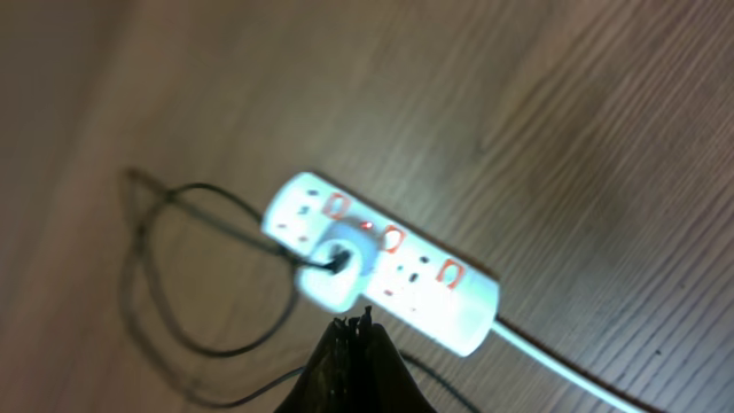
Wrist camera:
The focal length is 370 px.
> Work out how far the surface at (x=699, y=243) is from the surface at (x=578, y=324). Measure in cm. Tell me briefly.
Measured point to point, the surface at (x=699, y=243) and the surface at (x=578, y=324) are 10.5 cm apart.
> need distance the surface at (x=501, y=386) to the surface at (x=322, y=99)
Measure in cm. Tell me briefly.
Between the surface at (x=501, y=386) and the surface at (x=322, y=99), the distance is 29.6 cm.
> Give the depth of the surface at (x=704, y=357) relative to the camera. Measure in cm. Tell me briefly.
The range from the camera to the surface at (x=704, y=357) is 28.0 cm.
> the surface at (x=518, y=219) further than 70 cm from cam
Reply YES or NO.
NO
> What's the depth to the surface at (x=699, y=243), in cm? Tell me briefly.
The z-distance from the camera to the surface at (x=699, y=243) is 27.5 cm.
